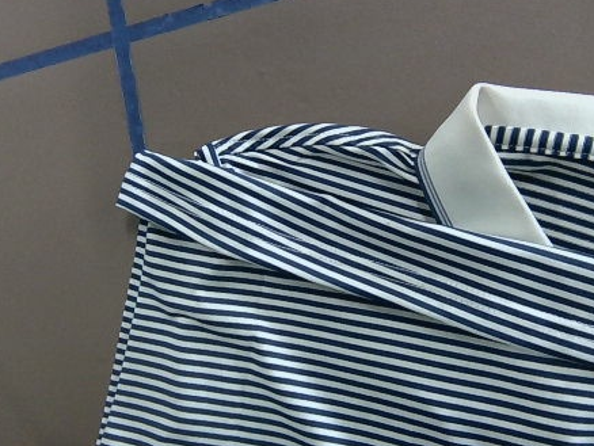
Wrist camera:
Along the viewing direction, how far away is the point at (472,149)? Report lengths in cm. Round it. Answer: 30
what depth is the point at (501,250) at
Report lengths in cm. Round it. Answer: 30
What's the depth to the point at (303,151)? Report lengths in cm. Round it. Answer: 33
